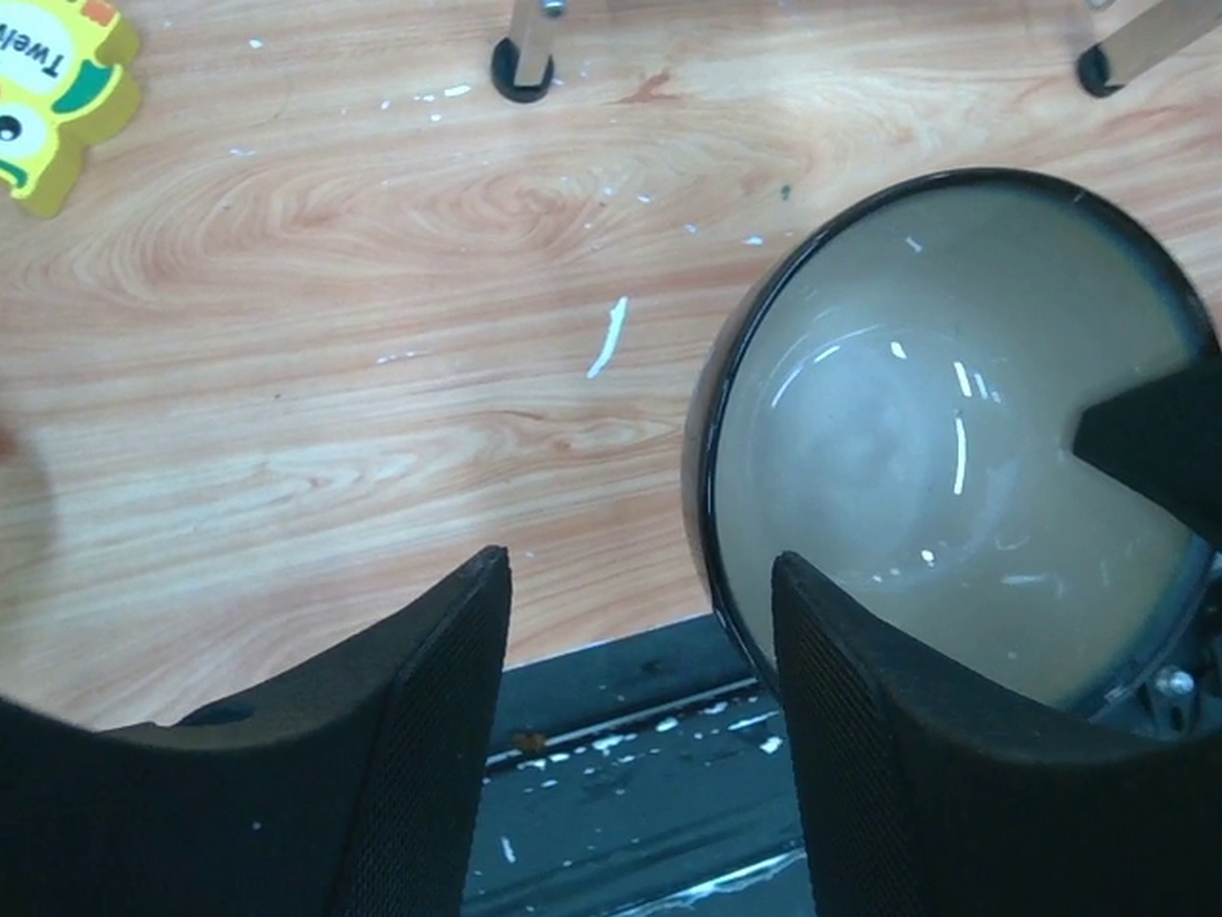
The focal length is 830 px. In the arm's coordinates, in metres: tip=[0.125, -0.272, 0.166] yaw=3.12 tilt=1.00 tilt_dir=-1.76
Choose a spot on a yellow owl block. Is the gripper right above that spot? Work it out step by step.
Yellow owl block: pixel (16, 94)
Going straight down, the gripper lands at: (531, 560)
Offset right in the picture ≈ -0.167 m
Offset up in the picture ≈ 0.140 m
Picture right, in the arm's axes = (cos(yaw), sin(yaw)) = (cos(3.12), sin(3.12)) = (-1.000, 0.022)
Picture up, in the arm's axes = (-sin(yaw), cos(yaw)) = (-0.022, -1.000)
Move = offset right × picture right + offset up × picture up = -0.167 × (-1.000, 0.022) + 0.140 × (-0.022, -1.000) = (0.164, -0.144) m
New position = tip + move = (0.125, -0.272) + (0.164, -0.144) = (0.289, -0.416) m
Length of the move = √(0.164² + (-0.144)²) = 0.218 m
Lined up (within 0.02 m)? 0.218 ≥ 0.02, so no
